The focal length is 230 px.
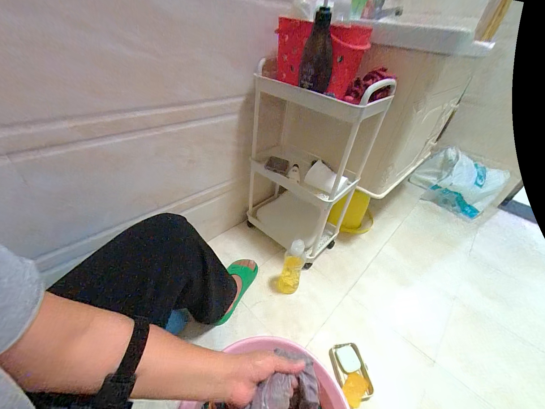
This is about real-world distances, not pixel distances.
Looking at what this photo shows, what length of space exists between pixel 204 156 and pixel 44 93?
0.38m

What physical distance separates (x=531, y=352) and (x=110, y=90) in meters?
1.43

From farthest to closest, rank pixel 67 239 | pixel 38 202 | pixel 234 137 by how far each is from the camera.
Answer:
1. pixel 234 137
2. pixel 67 239
3. pixel 38 202

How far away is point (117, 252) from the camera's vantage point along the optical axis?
1.307ft

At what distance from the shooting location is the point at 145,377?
29.0cm

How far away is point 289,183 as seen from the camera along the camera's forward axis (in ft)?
2.58

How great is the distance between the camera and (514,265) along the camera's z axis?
1.03 meters

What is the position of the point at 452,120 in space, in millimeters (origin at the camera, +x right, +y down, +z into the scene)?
(1006, -467, 1280)

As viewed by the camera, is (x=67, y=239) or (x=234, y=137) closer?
(x=67, y=239)

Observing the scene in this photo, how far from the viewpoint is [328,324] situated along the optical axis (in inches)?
29.63

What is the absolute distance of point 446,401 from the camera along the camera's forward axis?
62.0 cm

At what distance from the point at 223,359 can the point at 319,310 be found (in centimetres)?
52.1

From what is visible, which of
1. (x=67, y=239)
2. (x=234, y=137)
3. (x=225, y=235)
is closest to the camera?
(x=67, y=239)

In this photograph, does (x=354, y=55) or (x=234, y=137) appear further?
(x=234, y=137)

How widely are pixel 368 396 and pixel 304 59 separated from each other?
0.91 meters

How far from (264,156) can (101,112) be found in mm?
576

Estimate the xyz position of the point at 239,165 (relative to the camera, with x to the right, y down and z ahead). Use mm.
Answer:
(-128, -150, 888)

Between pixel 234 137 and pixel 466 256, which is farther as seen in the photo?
pixel 466 256

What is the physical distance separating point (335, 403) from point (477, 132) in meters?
1.53

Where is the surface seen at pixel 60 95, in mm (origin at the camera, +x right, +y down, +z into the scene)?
(-407, -208, 440)

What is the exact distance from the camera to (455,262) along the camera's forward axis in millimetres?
1005

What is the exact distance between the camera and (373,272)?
92.9 cm

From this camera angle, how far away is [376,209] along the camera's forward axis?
1.26 metres
